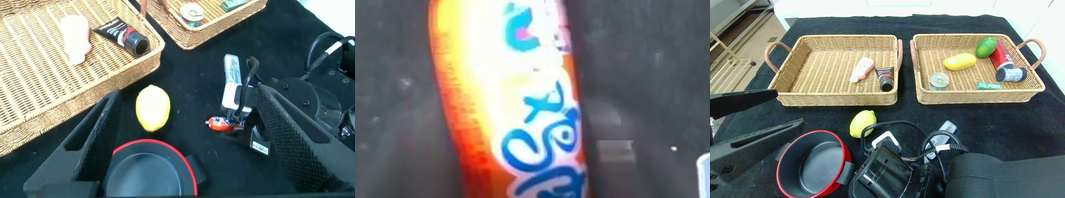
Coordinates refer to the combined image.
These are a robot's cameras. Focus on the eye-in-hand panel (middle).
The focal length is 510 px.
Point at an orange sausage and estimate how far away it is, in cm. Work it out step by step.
Location: (529, 179)
Edges: (460, 179), (585, 159)
Apparent size = sqrt((585 - 460)^2 + (179 - 159)^2) = 127 px
Physical size ≈ 2.8 cm
Depth = focal length * physical size / apparent size = 510 * 2.8 / 127 = 11.2 cm
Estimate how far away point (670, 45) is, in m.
0.12
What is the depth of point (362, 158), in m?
0.12
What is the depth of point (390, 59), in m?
0.12
